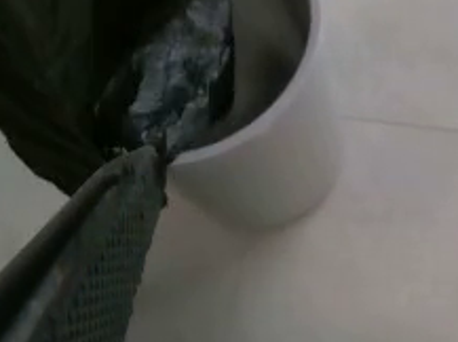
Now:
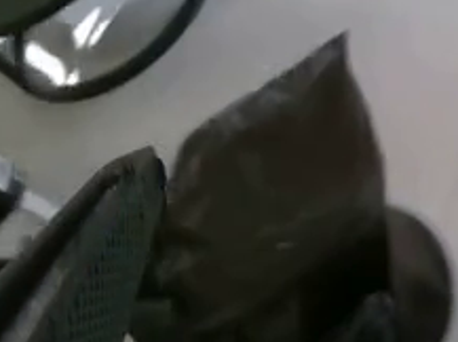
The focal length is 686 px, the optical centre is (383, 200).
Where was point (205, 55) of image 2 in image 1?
out of view
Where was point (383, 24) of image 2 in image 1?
out of view
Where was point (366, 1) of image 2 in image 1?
out of view
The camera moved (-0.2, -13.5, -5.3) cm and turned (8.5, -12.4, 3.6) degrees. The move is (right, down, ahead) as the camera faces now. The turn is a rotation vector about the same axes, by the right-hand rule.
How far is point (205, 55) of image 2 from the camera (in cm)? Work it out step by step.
Match in image 1: out of view, so can't triangulate
Depth ~ 103.6 cm
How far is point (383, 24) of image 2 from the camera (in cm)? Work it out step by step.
Match in image 1: out of view, so can't triangulate
Depth ~ 97.5 cm
